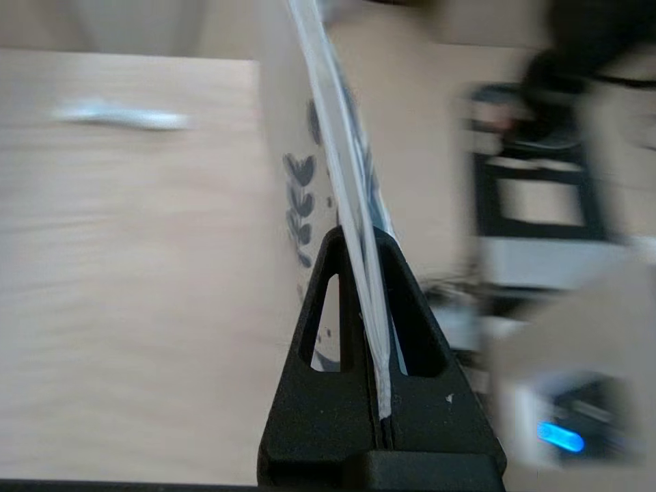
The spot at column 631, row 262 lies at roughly 21.7 cm from the camera.
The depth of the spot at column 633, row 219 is 121.7 cm.
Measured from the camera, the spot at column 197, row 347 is 23.9 cm away.
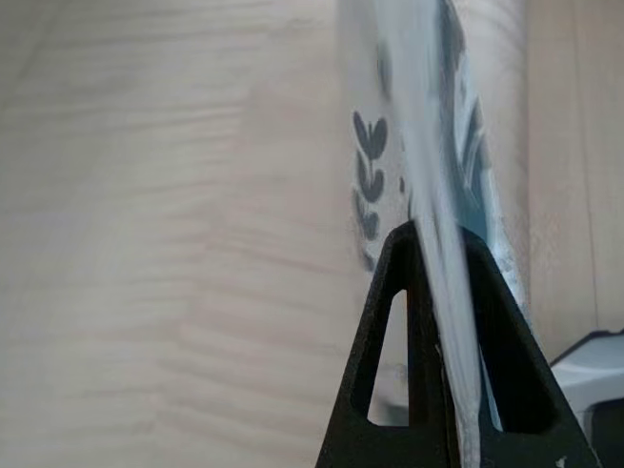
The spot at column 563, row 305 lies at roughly 96.6 cm from the camera.
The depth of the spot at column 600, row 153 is 110.5 cm.
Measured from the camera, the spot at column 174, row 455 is 21.6 cm away.
